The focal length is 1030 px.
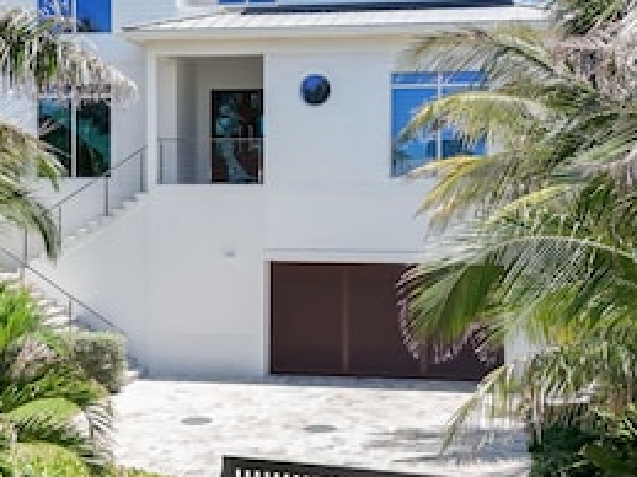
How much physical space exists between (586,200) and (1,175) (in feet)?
30.1

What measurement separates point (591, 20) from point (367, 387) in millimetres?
11036

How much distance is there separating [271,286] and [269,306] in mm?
402

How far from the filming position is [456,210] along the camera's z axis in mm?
12900

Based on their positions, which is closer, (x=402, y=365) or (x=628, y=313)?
(x=628, y=313)

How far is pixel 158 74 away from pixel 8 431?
15618mm

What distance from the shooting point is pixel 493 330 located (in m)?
8.06

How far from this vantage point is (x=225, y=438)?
52.0 feet

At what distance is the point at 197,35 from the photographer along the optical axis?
66.7ft

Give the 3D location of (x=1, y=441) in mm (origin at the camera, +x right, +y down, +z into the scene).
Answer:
(-2129, 1359, 6918)

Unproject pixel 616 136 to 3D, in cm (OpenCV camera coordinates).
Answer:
(197, -68, 684)

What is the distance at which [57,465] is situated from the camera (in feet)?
25.4

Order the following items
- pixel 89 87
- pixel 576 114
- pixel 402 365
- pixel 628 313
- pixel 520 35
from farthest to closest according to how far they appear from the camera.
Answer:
1. pixel 402 365
2. pixel 520 35
3. pixel 576 114
4. pixel 89 87
5. pixel 628 313

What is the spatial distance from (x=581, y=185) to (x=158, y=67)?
52.4ft

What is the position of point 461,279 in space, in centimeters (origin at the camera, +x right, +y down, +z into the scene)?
(95, 27, 690)

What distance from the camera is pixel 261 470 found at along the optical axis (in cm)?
955

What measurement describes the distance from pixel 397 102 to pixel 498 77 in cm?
826

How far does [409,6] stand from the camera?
21.5 metres

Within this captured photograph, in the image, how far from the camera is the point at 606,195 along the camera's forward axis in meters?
6.77

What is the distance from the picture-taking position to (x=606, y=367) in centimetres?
711

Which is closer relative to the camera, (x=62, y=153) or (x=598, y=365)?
(x=598, y=365)

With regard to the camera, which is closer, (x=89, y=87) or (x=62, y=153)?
(x=89, y=87)

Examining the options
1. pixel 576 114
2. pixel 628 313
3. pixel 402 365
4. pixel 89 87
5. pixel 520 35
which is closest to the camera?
pixel 628 313
